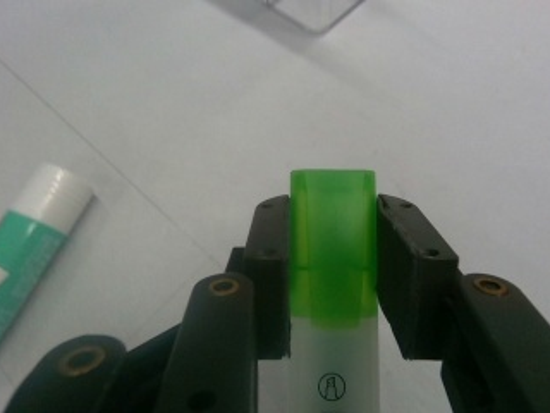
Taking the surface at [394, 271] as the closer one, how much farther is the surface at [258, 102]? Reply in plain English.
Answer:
The surface at [258, 102] is 129 mm farther back.
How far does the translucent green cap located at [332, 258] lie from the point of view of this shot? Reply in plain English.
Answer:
Its depth is about 92 mm.
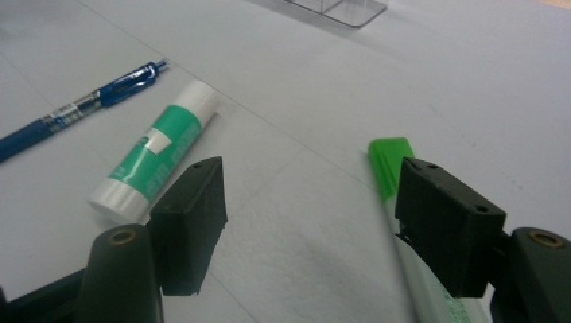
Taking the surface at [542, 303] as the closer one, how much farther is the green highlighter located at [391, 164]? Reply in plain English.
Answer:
The green highlighter located at [391, 164] is 112 mm farther back.
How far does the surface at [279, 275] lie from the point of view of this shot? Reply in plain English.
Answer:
Its depth is about 142 mm.
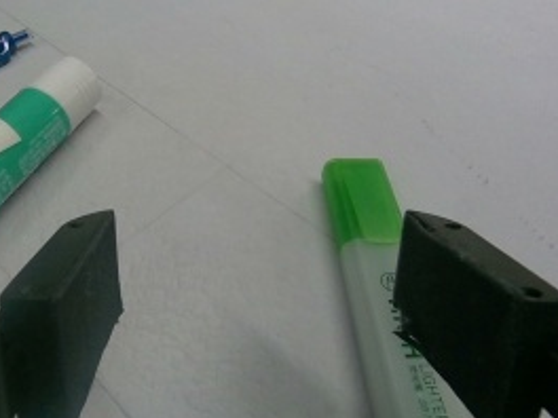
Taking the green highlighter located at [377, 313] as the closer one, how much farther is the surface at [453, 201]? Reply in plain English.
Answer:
The surface at [453, 201] is 54 mm farther back.
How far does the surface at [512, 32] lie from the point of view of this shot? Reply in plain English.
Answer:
Its depth is about 292 mm.
